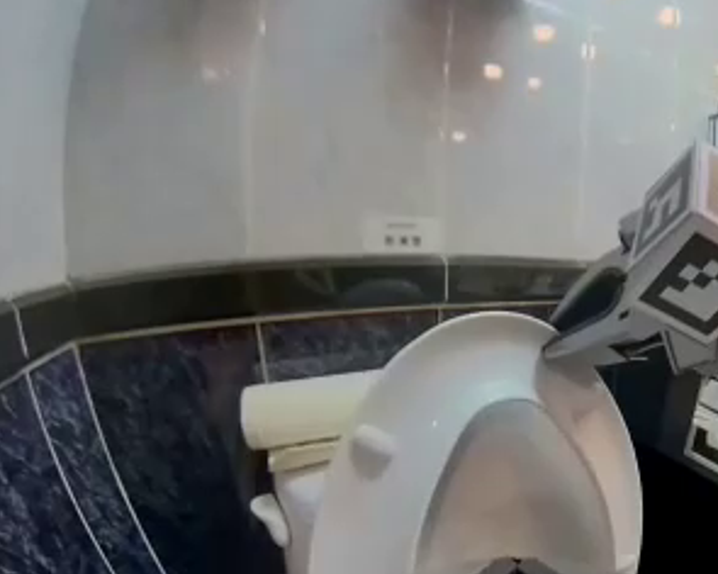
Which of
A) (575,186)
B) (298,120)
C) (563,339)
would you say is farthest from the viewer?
(575,186)

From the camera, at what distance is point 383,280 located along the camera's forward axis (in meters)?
0.481

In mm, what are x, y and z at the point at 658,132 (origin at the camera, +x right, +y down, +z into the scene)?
(498, -318, 514)

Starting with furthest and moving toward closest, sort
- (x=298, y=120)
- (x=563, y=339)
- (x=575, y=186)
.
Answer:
1. (x=575, y=186)
2. (x=298, y=120)
3. (x=563, y=339)

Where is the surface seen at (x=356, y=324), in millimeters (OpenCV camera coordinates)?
(-4, 47, 483)

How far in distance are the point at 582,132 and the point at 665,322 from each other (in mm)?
463

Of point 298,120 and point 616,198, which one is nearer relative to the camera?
point 298,120

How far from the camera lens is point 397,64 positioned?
1.491 ft

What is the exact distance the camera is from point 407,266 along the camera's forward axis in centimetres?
48.2

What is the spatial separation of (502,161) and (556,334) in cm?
30.0

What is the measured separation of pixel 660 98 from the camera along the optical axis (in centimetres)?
50.8

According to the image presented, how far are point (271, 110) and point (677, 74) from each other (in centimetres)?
70.5

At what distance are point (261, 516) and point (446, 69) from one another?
1.879 feet

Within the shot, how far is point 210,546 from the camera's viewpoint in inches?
19.03

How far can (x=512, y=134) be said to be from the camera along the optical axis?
0.484m

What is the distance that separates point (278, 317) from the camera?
47.0cm

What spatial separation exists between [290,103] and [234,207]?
133 mm

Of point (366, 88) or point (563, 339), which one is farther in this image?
point (366, 88)

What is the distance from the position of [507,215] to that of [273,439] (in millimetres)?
413

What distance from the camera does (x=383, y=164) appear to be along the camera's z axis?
0.467m

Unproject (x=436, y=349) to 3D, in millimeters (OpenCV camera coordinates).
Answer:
(60, 49, 290)

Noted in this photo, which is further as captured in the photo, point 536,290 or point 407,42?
point 536,290

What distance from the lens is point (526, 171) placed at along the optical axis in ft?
1.616
